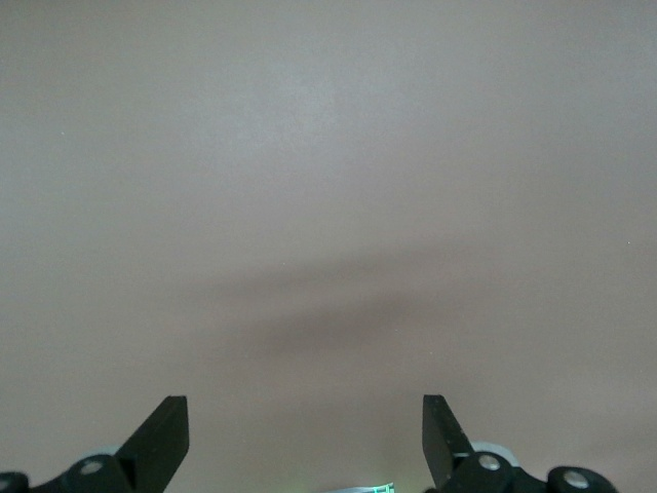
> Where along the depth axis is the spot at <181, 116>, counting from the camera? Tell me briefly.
Roughly 549 millimeters from the viewpoint.
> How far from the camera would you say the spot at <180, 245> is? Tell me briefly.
583 millimeters from the camera.
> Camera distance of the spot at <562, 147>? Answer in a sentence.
The depth is 574 millimeters.
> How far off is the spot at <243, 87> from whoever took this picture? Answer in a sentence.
I'd estimate 545 millimeters.
